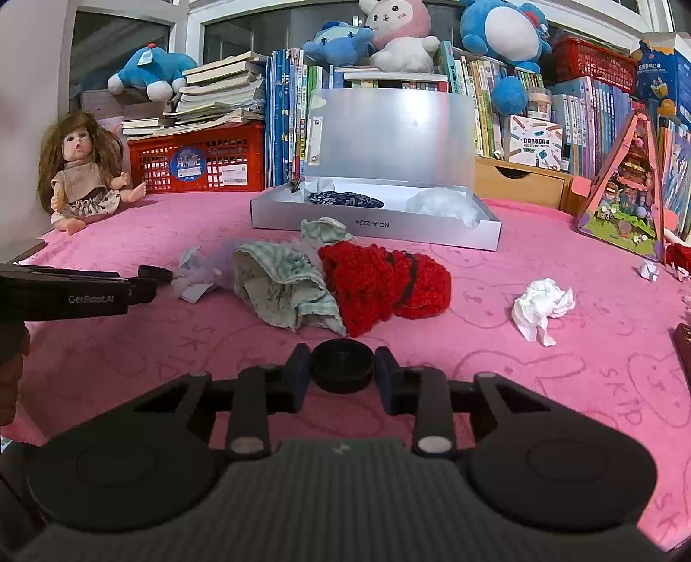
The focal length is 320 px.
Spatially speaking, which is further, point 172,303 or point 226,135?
point 226,135

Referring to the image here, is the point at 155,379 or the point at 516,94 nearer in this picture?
the point at 155,379

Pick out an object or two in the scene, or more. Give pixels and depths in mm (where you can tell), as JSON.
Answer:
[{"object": "crumpled white tissue", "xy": [542, 309], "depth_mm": 201}, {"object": "green patterned garment", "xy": [285, 285]}, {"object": "open silver box", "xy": [371, 225], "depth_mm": 360}, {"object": "pink toy house", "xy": [626, 194]}]

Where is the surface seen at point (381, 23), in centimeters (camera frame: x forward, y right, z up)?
(55.5, 8.8, 56.5)

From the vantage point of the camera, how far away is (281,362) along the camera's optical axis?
0.177m

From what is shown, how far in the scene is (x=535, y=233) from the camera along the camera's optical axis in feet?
1.398

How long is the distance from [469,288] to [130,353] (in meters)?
0.265

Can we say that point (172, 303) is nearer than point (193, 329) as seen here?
No

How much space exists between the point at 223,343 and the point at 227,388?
112mm

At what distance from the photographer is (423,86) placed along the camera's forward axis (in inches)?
21.53

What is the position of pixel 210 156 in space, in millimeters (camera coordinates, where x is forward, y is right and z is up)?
(623, -285, 257)

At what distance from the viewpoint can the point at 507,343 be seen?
193 mm

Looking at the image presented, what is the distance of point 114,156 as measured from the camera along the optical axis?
19.93 inches

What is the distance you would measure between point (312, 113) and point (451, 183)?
0.296 m

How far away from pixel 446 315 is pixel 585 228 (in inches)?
16.55

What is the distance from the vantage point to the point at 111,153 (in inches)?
19.47

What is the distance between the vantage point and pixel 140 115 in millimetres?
595

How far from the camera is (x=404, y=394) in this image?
0.300 feet
